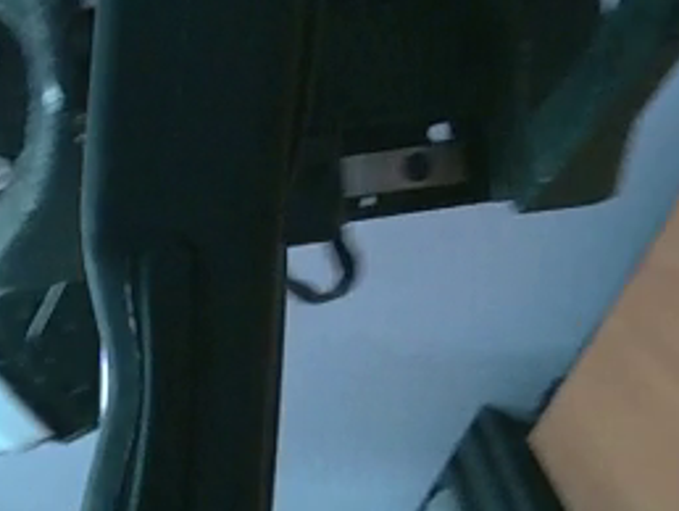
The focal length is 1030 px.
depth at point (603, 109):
6.5in.
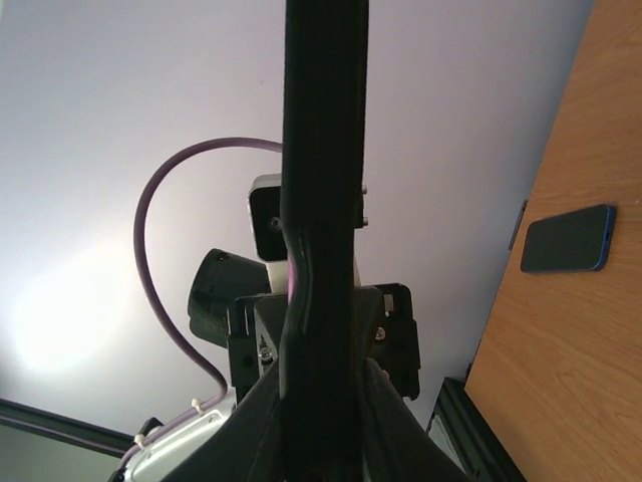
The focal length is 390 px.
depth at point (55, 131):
26.2in.
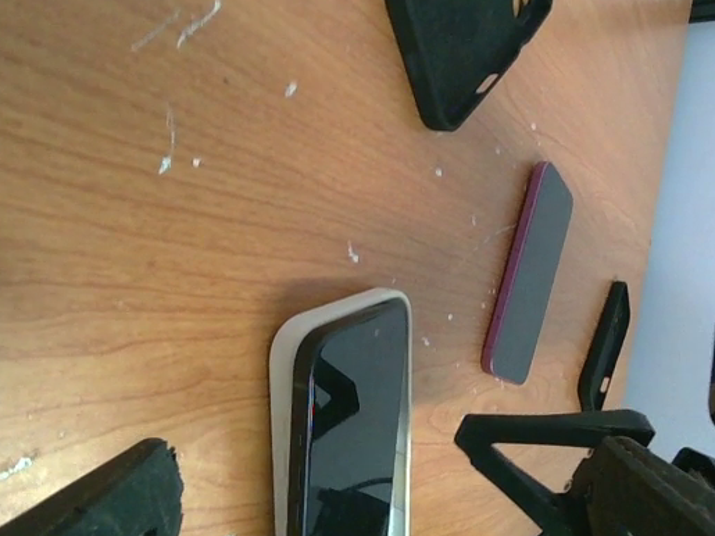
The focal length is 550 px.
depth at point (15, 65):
4.7in.
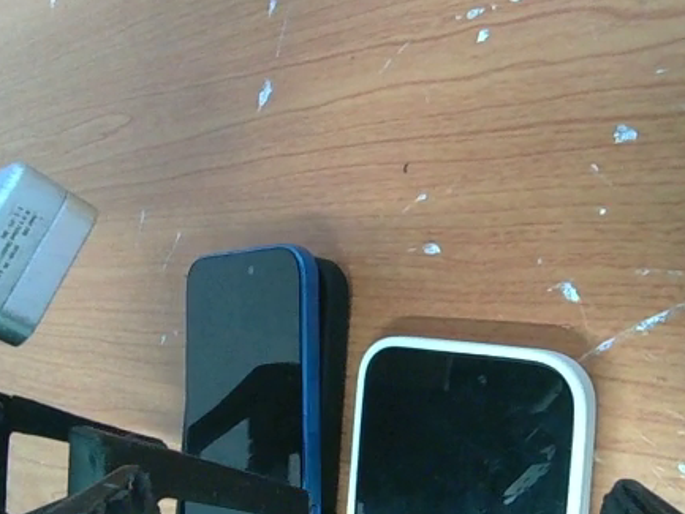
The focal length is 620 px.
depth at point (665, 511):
3.0in.
